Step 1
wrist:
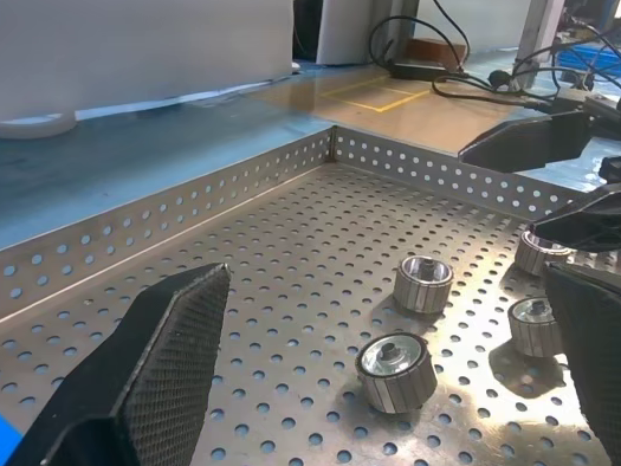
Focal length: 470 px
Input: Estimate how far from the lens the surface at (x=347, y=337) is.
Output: It's about 10.3 inches away.
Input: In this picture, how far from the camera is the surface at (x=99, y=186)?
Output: Approximately 16.4 inches.
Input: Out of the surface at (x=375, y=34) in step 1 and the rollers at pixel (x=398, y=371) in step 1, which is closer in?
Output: The rollers at pixel (x=398, y=371) in step 1 is closest.
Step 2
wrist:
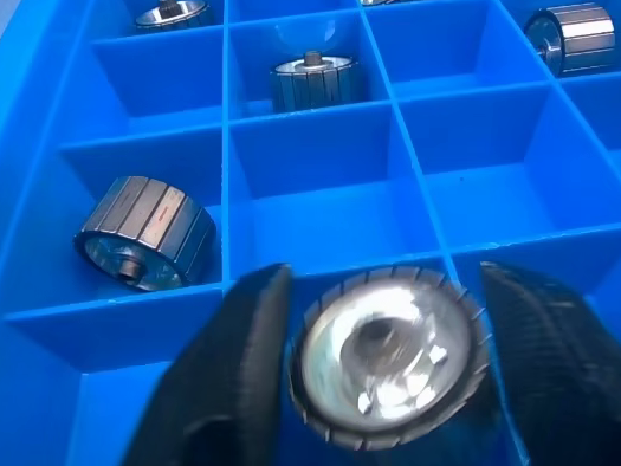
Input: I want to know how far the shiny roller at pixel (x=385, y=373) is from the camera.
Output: Roughly 3.2 inches.
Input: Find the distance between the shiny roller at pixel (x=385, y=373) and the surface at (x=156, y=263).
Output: Around 2.8 inches.
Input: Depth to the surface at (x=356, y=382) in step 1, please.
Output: 9.2 inches from the camera.
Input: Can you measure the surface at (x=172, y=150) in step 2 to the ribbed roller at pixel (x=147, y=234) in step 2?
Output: Roughly 1.3 inches.
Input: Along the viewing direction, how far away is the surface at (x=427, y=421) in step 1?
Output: About 8.4 inches from the camera.
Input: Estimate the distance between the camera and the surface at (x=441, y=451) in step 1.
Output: 7.9 inches, roughly.
